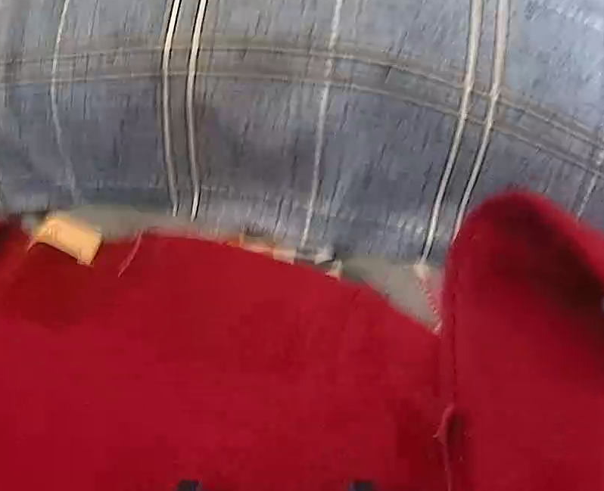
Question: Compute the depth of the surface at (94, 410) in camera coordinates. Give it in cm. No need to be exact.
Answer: The depth is 14 cm.

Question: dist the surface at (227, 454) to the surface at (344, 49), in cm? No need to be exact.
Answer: Somewhere around 20 cm.

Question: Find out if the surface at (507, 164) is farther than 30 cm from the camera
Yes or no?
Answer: no

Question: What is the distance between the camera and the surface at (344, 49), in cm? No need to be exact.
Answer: Its depth is about 23 cm.

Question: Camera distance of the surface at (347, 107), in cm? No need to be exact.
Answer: Its depth is about 24 cm.

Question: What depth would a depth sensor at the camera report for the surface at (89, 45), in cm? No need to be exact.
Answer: The surface at (89, 45) sits about 24 cm away.

